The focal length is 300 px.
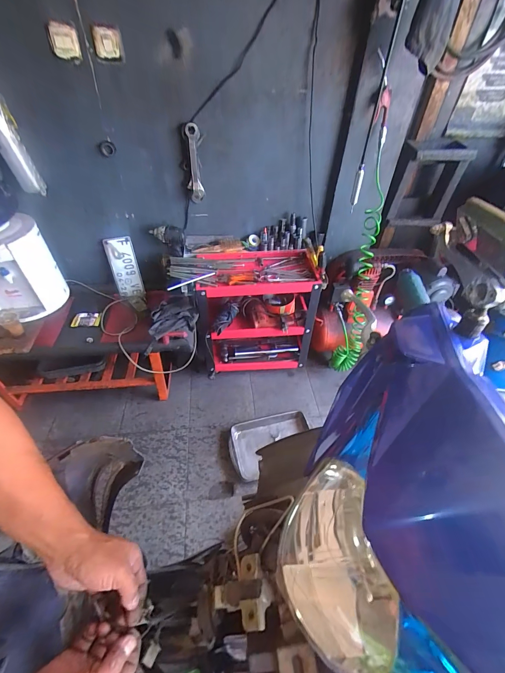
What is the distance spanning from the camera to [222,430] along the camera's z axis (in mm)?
1309

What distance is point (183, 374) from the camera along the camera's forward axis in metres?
1.479

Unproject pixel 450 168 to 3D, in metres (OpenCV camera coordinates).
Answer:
(0.803, -0.685, 1.222)

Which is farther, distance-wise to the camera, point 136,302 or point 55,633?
point 136,302

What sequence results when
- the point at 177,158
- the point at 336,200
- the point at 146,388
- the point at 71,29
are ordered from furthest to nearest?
1. the point at 146,388
2. the point at 336,200
3. the point at 177,158
4. the point at 71,29

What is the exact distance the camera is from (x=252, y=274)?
1218 millimetres

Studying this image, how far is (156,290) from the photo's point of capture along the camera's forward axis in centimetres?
140.1

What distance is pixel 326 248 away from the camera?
137.9cm

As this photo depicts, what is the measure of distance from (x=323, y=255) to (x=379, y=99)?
0.497m

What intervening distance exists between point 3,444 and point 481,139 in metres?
1.741

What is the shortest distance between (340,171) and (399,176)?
0.236 m

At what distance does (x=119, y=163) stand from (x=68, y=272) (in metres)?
0.542

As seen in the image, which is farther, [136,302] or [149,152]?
[136,302]

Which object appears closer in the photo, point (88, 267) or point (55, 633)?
point (55, 633)

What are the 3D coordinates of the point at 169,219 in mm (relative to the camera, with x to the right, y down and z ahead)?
(-346, -489, 1261)

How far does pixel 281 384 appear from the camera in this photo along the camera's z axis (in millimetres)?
1477

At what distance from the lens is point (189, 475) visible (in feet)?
3.852

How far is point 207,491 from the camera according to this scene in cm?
113.6

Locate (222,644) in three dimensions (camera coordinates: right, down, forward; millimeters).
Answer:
(-51, 520, 508)

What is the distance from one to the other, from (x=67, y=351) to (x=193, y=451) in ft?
2.064

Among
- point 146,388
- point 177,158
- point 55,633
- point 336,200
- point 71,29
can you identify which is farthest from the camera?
point 146,388

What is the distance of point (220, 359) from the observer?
4.872 ft

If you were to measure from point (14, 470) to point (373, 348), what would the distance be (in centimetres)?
42.3
